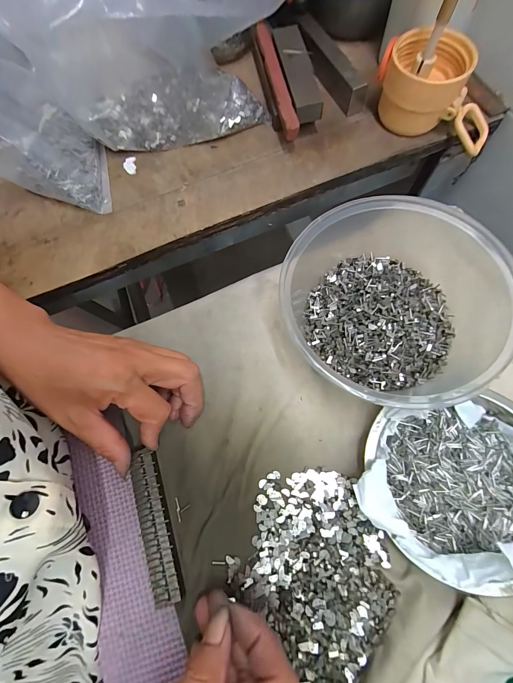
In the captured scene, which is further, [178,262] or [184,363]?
[178,262]

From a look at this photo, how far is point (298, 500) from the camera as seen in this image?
0.211m

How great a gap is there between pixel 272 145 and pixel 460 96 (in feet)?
0.521

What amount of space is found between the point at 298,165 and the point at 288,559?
12.50 inches

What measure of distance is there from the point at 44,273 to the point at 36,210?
0.072 metres

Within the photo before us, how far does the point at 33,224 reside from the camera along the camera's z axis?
0.918 feet

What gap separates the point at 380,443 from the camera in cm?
20.6

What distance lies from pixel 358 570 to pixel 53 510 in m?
0.186

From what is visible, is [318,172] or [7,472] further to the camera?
[318,172]

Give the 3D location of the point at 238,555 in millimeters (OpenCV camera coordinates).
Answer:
(-12, 146, 203)

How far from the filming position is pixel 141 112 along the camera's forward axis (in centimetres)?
28.5

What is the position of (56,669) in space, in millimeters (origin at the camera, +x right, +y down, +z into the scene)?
(-144, 236, 214)

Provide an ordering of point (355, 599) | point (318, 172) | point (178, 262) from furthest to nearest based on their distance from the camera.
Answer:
point (178, 262), point (318, 172), point (355, 599)

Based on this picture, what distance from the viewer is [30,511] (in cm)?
15.3

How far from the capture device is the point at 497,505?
0.651ft

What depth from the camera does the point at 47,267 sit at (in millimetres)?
261

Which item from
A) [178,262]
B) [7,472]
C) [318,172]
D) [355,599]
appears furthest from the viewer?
[178,262]

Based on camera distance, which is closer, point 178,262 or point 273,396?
point 273,396

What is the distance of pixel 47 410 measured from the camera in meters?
0.191

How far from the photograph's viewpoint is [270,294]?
0.869 feet

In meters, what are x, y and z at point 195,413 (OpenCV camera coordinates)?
(-0.045, 0.053, 0.220)

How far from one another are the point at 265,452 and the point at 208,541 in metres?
0.070

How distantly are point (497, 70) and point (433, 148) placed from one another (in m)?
0.101
